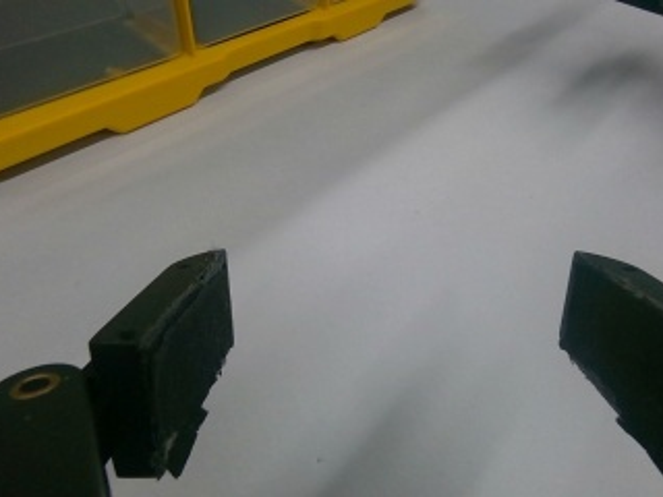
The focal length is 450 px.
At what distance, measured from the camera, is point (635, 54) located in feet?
1.30

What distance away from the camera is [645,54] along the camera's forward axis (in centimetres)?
40.0

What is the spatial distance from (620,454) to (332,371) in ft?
0.38

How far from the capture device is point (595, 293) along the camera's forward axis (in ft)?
0.24

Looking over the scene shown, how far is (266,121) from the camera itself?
0.29 m

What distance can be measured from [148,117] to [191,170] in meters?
0.05

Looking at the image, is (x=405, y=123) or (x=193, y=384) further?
(x=405, y=123)

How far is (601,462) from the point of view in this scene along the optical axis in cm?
16.4

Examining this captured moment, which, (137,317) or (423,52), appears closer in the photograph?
(137,317)

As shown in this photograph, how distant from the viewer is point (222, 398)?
172 mm

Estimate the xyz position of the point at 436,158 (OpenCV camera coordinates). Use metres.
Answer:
(0.065, -0.056, 0.276)

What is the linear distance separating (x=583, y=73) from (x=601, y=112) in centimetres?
6.1

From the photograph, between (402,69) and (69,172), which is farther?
(402,69)

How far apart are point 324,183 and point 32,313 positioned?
14.8 centimetres

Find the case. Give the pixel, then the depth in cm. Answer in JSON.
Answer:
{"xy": [158, 94], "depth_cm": 26.9}

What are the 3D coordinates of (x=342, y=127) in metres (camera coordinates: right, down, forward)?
(0.008, -0.078, 0.290)

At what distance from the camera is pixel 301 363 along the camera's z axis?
183mm

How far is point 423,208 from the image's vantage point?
247mm
